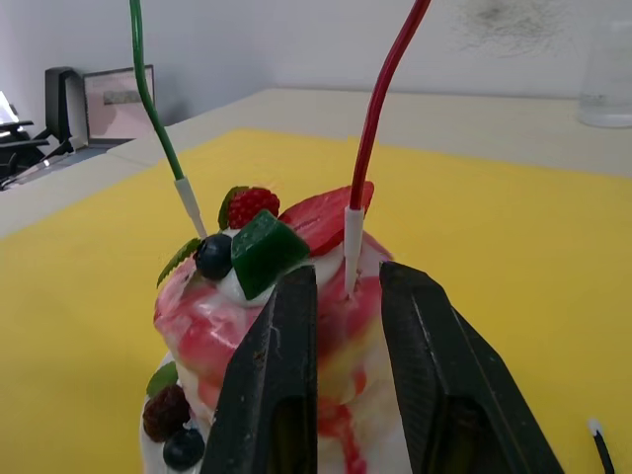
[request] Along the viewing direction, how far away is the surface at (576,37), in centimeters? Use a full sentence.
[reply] Seen from the camera, the surface at (576,37) lies at a depth of 48.7 centimeters.
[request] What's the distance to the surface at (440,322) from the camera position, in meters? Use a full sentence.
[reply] The depth of the surface at (440,322) is 0.071 meters.
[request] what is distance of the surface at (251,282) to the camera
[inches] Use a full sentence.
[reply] Seen from the camera, the surface at (251,282) lies at a depth of 4.5 inches.
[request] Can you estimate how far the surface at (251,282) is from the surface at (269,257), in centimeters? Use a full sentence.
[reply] The surface at (269,257) and the surface at (251,282) sit about 0.9 centimeters from each other.
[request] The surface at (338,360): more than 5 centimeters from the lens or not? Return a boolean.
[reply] true
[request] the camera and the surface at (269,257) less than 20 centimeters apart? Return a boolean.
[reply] true
